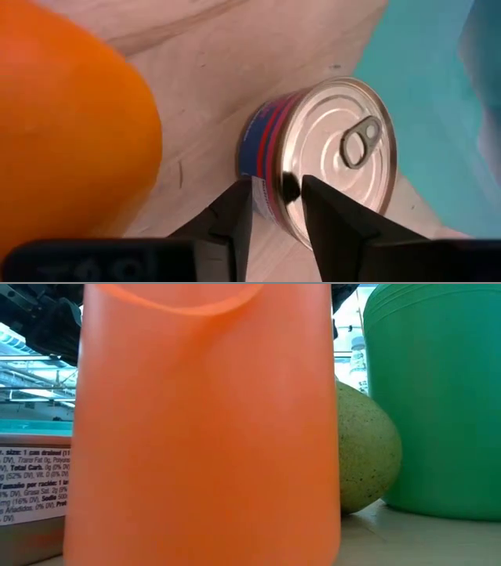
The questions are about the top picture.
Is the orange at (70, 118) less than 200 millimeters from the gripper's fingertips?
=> yes
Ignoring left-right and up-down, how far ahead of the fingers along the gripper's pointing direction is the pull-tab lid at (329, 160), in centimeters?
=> 1.2 centimeters
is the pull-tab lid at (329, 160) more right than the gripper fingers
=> yes
